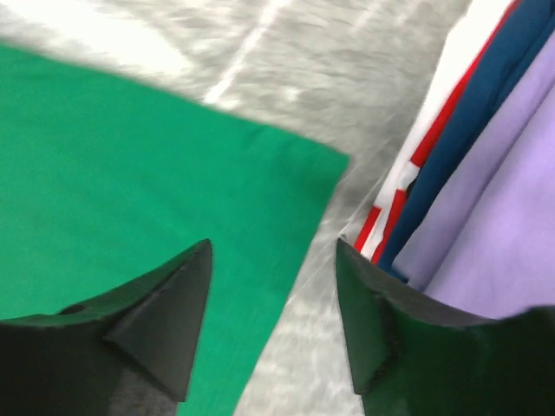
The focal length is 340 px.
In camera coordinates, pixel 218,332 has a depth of 25.2 cm.
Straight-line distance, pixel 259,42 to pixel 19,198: 17.2 cm.
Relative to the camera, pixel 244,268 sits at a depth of 23.6 cm.
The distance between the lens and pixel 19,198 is 20.5 cm.
